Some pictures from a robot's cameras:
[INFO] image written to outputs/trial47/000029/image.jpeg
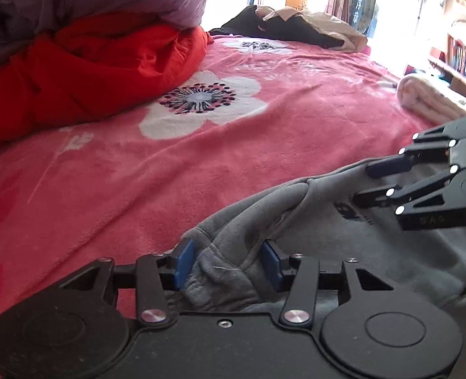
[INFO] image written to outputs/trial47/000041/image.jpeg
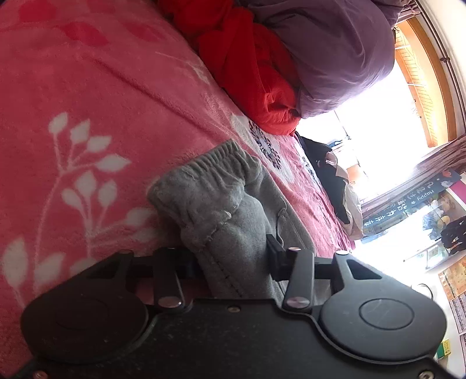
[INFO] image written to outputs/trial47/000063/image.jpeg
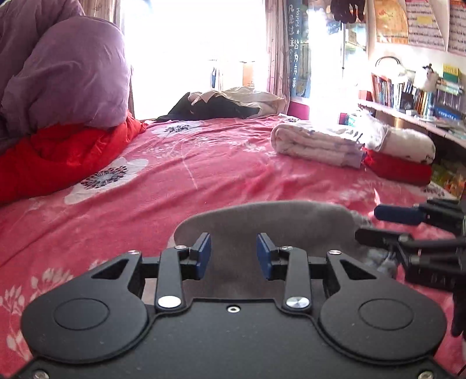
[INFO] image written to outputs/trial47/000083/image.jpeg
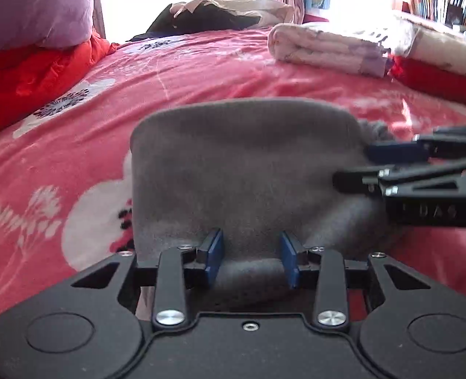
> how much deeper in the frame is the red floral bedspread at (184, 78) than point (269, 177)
261 millimetres
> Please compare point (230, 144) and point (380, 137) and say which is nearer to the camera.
Point (230, 144)
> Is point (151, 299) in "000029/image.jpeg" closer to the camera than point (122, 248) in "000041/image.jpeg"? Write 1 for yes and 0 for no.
1
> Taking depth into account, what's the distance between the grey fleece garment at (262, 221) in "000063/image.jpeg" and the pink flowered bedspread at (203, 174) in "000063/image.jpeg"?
255 millimetres
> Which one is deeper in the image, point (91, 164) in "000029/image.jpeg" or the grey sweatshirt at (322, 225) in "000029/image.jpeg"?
Point (91, 164) in "000029/image.jpeg"
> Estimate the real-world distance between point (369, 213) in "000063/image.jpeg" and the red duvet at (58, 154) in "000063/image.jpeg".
672 millimetres
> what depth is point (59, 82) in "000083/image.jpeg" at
460 millimetres
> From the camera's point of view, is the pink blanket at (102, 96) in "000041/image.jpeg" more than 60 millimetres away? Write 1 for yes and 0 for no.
1
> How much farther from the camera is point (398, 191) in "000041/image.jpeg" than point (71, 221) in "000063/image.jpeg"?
1578 millimetres
